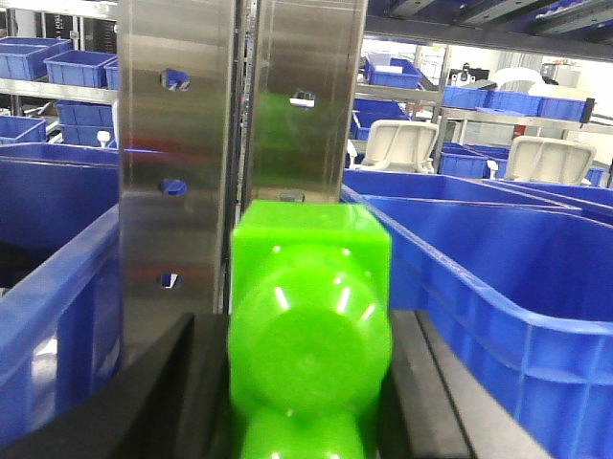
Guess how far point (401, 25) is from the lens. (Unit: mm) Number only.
838
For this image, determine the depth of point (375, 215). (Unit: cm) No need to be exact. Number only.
41
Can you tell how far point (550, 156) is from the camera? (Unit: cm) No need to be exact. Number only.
198
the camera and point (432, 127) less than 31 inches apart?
Nope.
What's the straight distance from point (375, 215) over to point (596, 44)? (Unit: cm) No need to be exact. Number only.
74
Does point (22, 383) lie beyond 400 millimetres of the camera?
Nope.
